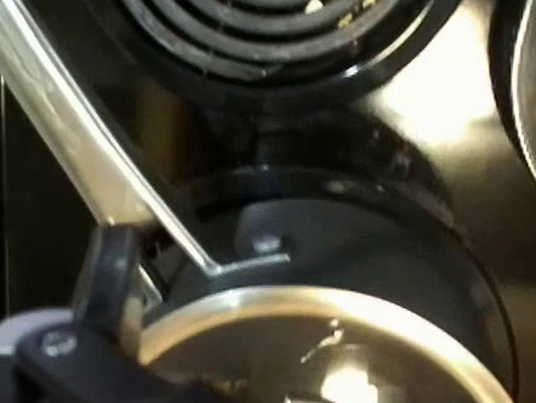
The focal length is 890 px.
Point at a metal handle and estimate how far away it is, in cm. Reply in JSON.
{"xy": [124, 197], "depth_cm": 31.0}
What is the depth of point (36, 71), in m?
0.296
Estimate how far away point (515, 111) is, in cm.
37.4
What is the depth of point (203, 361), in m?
0.318
